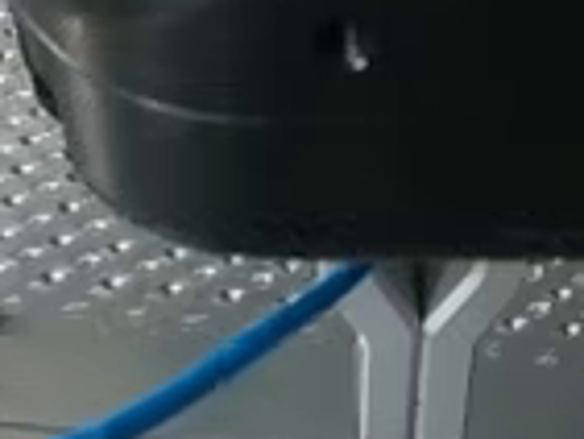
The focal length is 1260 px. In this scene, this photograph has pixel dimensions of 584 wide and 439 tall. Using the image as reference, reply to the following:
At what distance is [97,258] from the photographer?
43.6 cm

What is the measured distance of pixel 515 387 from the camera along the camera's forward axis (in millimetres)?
408

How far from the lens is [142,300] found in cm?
41.9

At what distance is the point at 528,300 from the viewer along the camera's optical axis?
1.466 ft

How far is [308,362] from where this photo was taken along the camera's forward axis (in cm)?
40.5

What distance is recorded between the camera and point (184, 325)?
41.2 centimetres

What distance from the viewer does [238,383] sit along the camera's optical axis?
0.391m

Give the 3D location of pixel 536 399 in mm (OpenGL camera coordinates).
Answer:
(80, -58, -404)

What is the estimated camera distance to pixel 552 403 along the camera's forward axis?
1.325 ft

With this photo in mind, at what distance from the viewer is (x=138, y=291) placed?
0.423 meters
